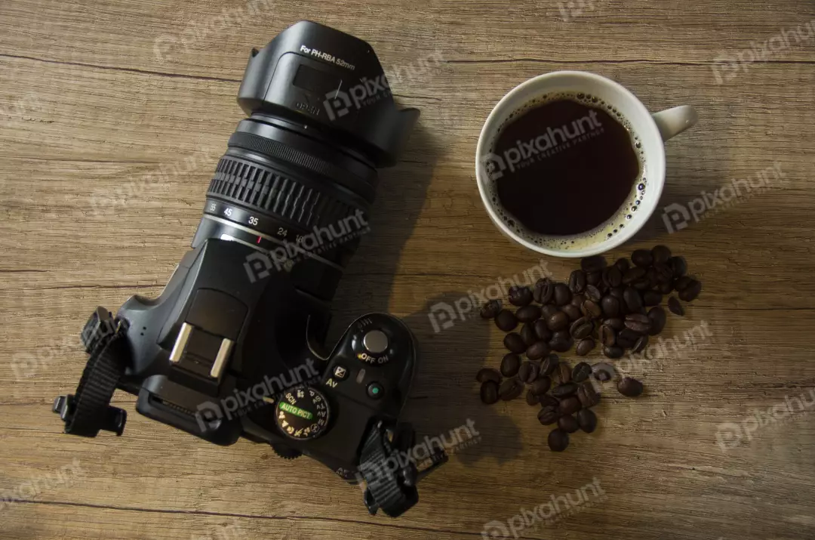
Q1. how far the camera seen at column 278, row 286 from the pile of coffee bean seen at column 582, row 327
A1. 15.9 cm

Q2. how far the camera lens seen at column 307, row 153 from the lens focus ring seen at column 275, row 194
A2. 2.3 cm

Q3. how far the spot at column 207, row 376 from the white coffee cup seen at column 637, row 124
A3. 23.2 cm

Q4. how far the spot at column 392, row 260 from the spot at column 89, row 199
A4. 17.1 cm

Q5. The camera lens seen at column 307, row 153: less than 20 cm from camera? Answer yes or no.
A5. No

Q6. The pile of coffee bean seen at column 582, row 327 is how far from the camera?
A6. 38.7 cm

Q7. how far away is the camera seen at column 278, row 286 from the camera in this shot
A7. 32.9 cm

